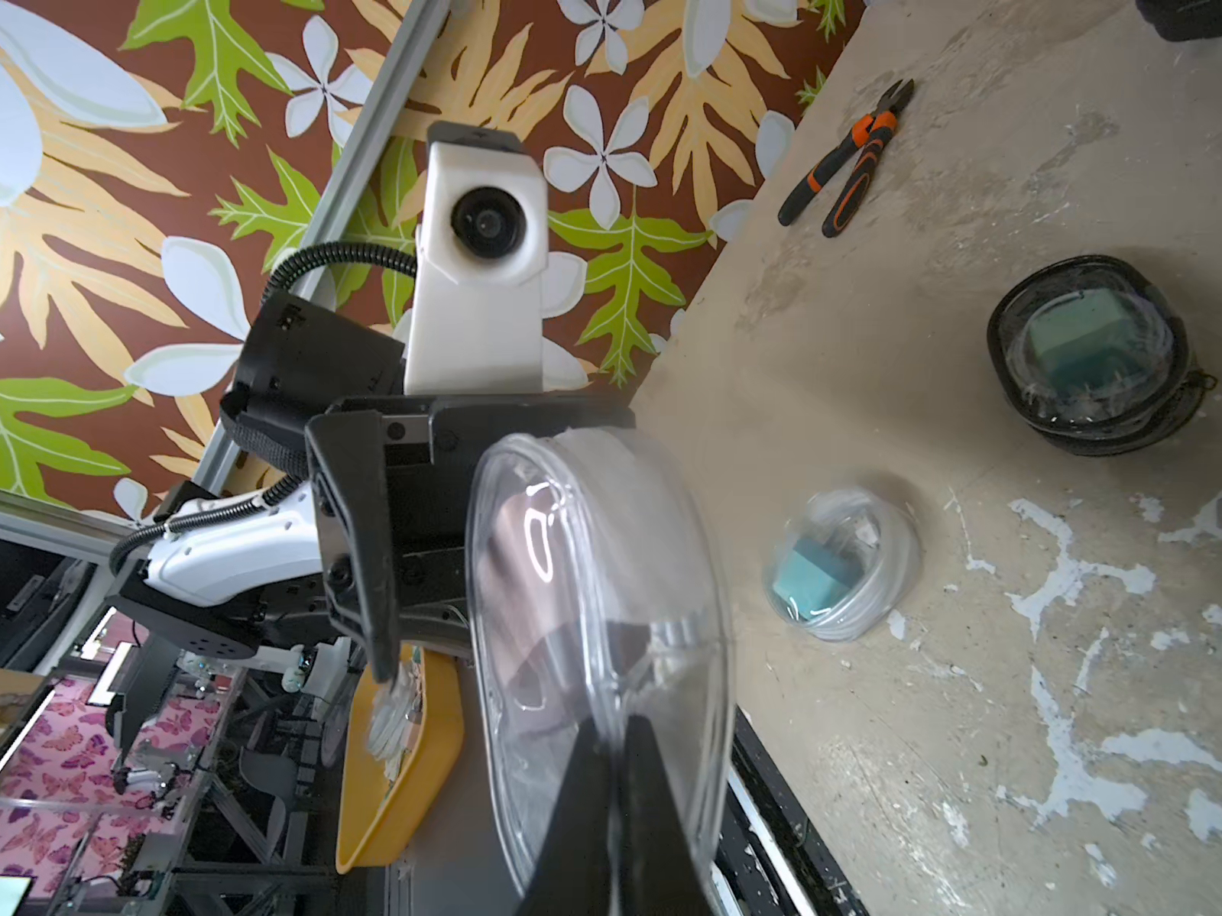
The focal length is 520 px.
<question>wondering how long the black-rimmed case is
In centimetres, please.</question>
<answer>10.7</answer>
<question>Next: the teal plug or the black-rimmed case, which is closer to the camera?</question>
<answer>black-rimmed case</answer>
